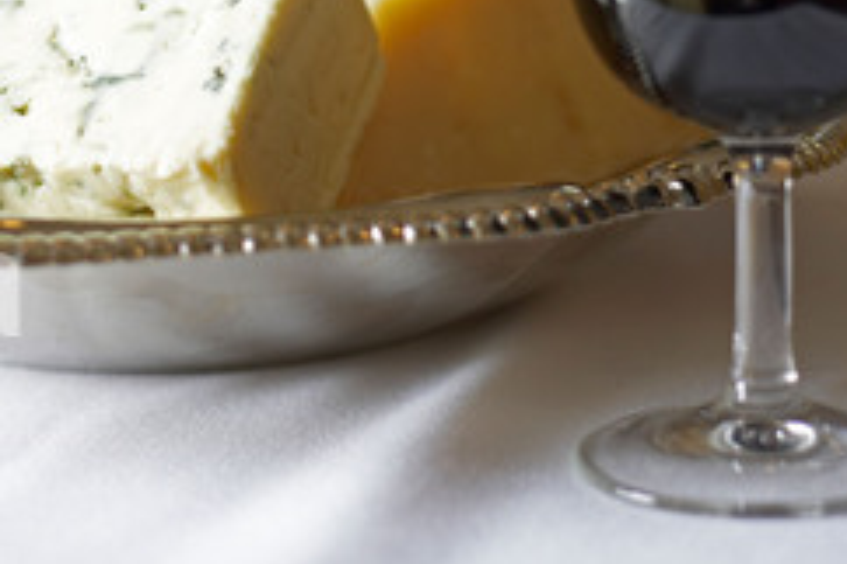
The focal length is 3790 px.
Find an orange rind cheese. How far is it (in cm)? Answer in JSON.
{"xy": [491, 50], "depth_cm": 69.9}
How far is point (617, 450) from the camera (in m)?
0.638
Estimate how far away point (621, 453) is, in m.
0.635
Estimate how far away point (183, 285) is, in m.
0.634
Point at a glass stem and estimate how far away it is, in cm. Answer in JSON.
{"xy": [764, 289], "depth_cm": 64.7}
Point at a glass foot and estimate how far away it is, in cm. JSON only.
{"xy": [771, 460], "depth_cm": 63.0}
